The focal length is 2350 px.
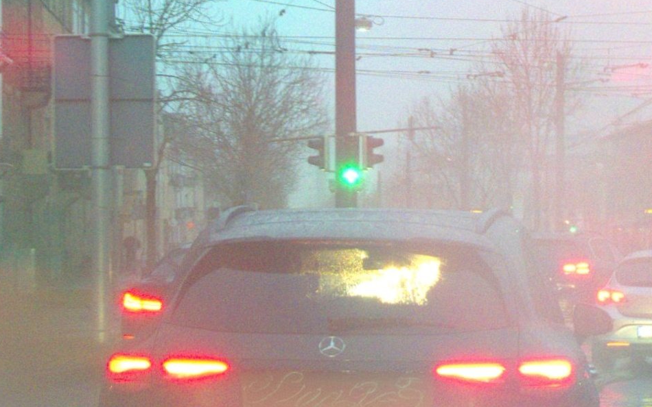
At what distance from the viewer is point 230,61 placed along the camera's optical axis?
7.76 metres

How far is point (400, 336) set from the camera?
771cm

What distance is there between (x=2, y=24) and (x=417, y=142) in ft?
241

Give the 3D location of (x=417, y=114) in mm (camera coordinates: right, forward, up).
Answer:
(300, 7722, 293)

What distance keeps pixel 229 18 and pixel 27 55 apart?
72.1 meters

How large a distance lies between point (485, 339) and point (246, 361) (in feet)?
2.61

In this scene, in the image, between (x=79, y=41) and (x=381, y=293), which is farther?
(x=79, y=41)

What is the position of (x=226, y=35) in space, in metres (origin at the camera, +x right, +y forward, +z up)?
(-0.32, 7.74, 0.55)

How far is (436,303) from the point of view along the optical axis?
7774 mm

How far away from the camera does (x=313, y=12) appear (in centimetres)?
766

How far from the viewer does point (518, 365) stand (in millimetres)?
7695

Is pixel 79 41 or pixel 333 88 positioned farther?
pixel 79 41

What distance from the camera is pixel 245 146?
7.76 m

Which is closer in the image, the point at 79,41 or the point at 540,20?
the point at 540,20

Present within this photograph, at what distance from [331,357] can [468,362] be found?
0.45 meters

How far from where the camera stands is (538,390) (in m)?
7.68

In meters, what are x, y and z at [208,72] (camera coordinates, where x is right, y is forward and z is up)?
(-0.38, 7.71, 0.42)

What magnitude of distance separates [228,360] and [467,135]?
3.54 ft

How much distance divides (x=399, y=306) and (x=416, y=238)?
0.24 meters

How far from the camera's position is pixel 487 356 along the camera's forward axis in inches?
301

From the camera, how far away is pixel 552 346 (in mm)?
7667
